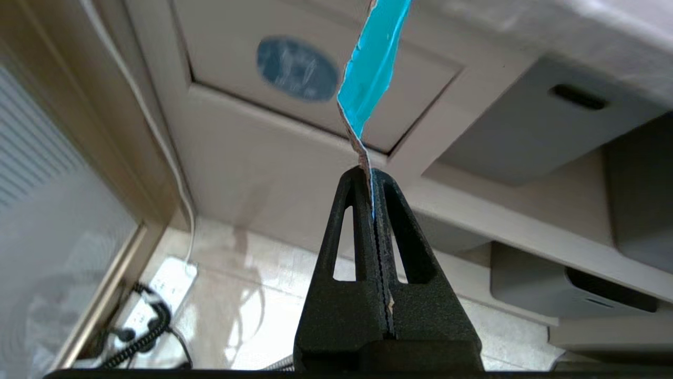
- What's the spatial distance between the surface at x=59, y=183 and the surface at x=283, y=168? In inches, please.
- 13.0 in
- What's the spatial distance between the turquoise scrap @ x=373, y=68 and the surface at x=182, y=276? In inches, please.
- 35.3 in
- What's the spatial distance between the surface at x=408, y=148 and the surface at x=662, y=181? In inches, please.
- 21.9 in
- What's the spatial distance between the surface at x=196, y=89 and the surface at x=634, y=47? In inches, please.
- 18.0 in
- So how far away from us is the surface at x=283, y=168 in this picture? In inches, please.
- 22.9 in
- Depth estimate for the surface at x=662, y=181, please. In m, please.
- 0.637 m
